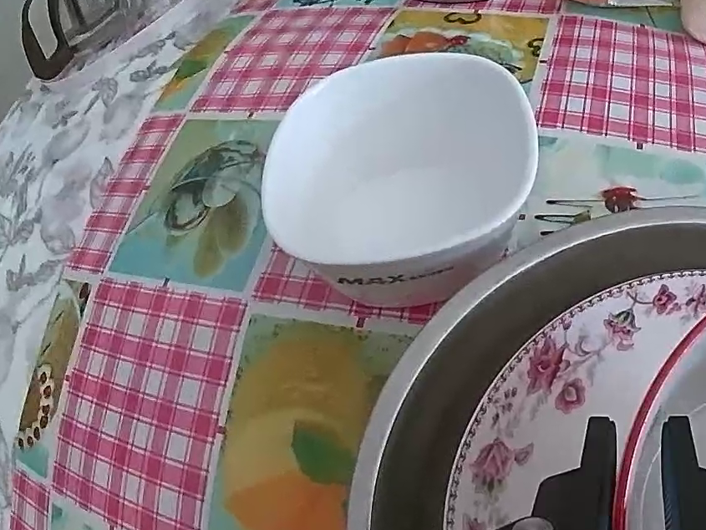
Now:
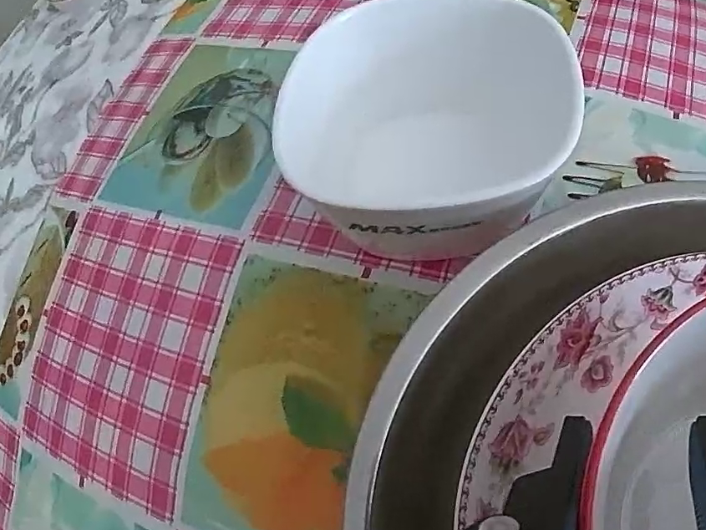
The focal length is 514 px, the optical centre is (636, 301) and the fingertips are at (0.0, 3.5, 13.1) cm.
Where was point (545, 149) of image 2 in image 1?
[505, 193]
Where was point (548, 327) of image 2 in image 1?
[517, 356]
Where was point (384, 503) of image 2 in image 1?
[381, 527]
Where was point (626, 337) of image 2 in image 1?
[594, 359]
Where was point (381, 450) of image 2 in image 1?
[375, 478]
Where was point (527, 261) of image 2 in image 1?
[496, 297]
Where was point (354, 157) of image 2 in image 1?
[335, 217]
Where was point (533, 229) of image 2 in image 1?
[503, 267]
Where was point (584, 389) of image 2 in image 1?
[558, 410]
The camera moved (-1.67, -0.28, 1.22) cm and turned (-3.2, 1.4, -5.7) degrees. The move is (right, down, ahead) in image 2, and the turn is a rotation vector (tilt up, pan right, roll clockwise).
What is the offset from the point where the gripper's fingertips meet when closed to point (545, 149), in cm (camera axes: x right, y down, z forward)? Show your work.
Match in image 1: (505, 193)
Lens distortion: small
Corrected for the turn = (505, 193) rotated by (3.2, -1.4, 5.7) degrees = (503, 148)
Parallax in x = 503 - 545 = -42 px
Pixels from centre = 503 - 636 = -133 px
Depth = (focal length * move right - pixels from centre * move ahead) / parallax = (514 * (-1.67) - (-133) * 1.22) / (-42) = (-858.38 - (-162.26)) / (-42) = -696.12 / (-42) = 16.6 cm
Right of the camera: about -3.1 cm
Down from the camera: about -5.1 cm
Offset = (right, down, depth) - fingertips = (-3.1, -5.1, 16.6) - (0.0, 3.5, 13.1) = (-3.1, -8.6, 3.5) cm
Between the fingers? no
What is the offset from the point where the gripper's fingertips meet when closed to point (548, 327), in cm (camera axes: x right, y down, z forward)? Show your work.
Match in image 1: (517, 356)
Lens distortion: small
Corrected for the turn = (517, 356) rotated by (3.2, -1.4, 5.7) degrees = (501, 315)
Parallax in x = 501 - 548 = -47 px
Pixels from centre = 501 - 636 = -135 px
Depth = (focal length * move right - pixels from centre * move ahead) / parallax = (514 * (-1.67) - (-135) * 1.22) / (-47) = (-858.38 - (-164.7)) / (-47) = -693.68 / (-47) = 14.8 cm
Right of the camera = (x - centre x) * depth / focal length = (548 - 636) * 14.8 / 514 = -2.5 cm
Down from the camera = (y - centre y) * depth / focal length = (327 - 301) * 14.8 / 514 = 0.7 cm
Offset = (right, down, depth) - fingertips = (-2.5, 0.7, 14.8) - (0.0, 3.5, 13.1) = (-2.5, -2.8, 1.7) cm
Between the fingers? no
